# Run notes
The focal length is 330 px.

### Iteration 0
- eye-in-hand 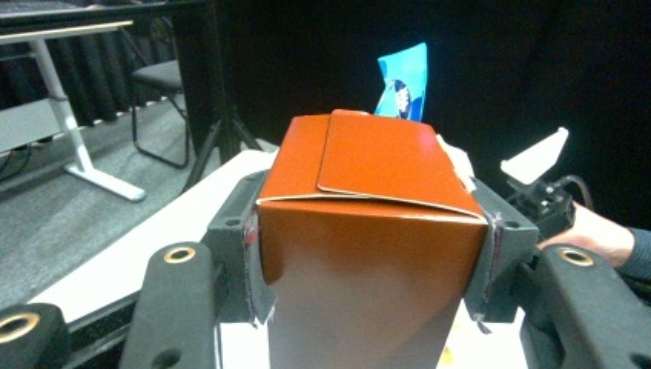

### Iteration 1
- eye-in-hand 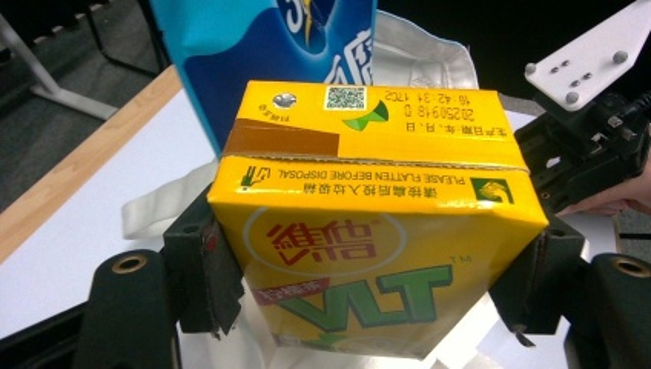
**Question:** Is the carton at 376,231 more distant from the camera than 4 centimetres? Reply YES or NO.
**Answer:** YES.

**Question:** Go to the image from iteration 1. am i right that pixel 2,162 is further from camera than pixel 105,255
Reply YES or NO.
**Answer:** YES.

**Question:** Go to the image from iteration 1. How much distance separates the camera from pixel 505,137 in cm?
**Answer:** Around 7.7 centimetres.

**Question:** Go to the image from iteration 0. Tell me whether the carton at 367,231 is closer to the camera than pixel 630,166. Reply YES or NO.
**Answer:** YES.

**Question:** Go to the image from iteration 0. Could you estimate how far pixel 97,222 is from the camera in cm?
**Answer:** Around 136.4 centimetres.

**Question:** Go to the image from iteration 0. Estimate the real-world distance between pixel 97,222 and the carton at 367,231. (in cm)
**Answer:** Around 160.6 centimetres.

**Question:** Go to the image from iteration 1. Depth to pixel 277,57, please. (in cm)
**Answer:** Around 14.3 centimetres.

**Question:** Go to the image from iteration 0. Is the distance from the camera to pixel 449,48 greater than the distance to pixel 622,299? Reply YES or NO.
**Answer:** YES.

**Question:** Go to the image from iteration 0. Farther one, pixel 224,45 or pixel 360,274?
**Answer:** Pixel 224,45.

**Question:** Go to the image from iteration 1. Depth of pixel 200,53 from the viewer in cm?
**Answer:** Around 11.2 centimetres.

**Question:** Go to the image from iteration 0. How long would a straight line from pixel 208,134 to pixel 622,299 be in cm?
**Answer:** Around 165.6 centimetres.

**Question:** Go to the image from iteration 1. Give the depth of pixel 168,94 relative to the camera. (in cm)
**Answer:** Around 46.5 centimetres.

